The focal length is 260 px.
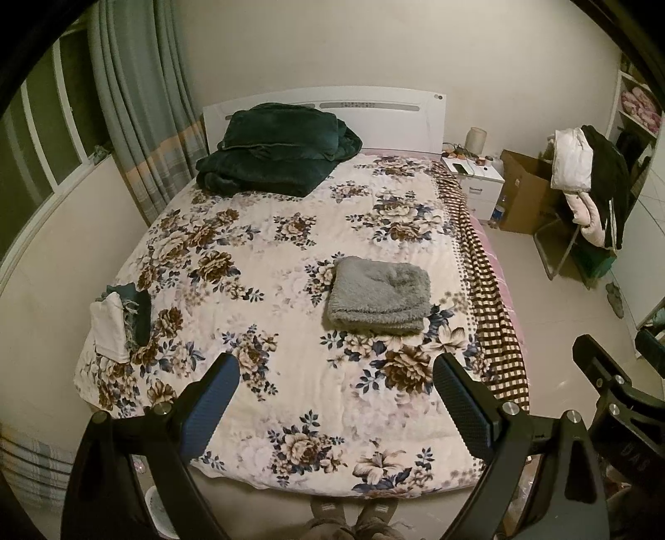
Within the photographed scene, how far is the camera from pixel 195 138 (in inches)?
65.15

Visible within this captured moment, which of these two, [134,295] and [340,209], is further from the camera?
[340,209]

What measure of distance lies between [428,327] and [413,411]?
0.910 ft

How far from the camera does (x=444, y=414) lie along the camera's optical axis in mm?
600

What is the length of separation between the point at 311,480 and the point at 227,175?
1473 mm

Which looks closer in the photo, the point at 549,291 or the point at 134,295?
the point at 134,295

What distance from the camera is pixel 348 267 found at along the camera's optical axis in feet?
2.727

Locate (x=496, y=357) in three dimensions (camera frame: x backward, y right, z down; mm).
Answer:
(-674, 527, 243)

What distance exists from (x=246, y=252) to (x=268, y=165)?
1.881 feet

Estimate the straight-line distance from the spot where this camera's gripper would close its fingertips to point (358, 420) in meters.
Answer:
0.606

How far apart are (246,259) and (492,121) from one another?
83.23 inches

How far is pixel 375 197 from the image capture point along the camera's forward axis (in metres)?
1.247

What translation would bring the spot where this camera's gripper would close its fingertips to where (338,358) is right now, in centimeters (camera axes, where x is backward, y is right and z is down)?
(-60.3, 1.4, 19.2)

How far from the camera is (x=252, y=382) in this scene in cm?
69.6

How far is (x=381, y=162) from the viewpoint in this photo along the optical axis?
153.1 cm

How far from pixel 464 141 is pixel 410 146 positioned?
51.4 cm

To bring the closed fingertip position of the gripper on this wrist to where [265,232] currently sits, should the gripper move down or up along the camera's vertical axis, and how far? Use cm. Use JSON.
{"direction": "up", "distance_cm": 25.5}

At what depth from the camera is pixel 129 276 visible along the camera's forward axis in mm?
976

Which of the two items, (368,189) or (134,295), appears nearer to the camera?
(134,295)

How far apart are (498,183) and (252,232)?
5.828ft

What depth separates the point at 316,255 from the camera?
39.38 inches

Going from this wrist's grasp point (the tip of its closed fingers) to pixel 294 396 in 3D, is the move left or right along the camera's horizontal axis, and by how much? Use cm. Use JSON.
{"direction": "left", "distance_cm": 10.9}

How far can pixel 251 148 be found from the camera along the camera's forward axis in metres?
1.283

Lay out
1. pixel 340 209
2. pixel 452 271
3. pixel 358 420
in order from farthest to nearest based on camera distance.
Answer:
pixel 340 209
pixel 452 271
pixel 358 420

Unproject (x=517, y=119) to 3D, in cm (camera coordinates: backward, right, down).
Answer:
(-137.8, 153.8, -136.3)

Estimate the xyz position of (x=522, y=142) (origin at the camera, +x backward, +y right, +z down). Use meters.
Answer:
(-1.535, 1.673, -1.237)

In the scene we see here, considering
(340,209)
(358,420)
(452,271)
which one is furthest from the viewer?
(340,209)
